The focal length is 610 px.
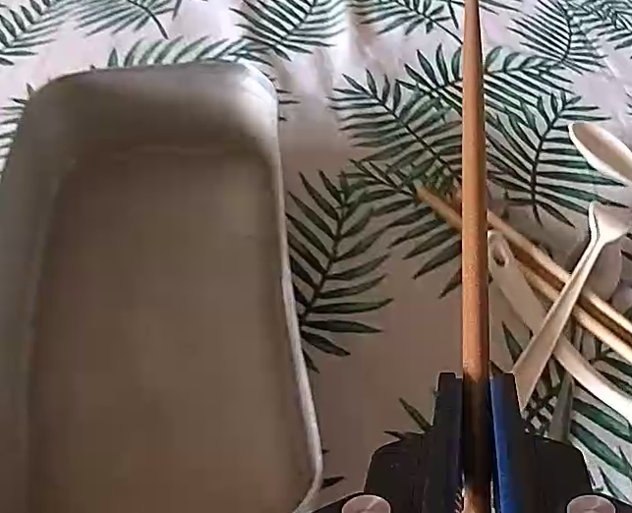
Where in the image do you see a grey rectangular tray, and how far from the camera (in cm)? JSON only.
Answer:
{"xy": [136, 320], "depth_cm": 25.5}

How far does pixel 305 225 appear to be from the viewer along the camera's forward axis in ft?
0.95

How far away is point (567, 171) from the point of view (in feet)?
1.06

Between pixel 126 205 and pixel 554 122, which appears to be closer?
pixel 126 205

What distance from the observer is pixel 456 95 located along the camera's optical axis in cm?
35.9

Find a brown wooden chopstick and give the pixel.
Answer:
[471, 181]

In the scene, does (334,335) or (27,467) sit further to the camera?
(334,335)

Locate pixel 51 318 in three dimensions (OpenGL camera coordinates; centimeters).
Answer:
(-12.0, -2.7, -25.3)

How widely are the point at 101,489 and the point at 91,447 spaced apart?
0.02 meters

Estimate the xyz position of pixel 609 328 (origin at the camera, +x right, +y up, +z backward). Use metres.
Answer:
(0.136, -0.035, -0.257)

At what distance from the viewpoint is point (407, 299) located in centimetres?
26.8

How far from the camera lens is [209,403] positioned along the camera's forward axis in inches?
9.25

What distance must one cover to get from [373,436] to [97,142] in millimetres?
197

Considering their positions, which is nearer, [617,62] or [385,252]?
[385,252]

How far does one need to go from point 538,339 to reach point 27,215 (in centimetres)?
23.6

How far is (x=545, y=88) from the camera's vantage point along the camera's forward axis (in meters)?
0.37

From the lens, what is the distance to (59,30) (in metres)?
0.38

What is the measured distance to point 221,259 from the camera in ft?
0.90

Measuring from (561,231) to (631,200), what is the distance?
5.9 cm
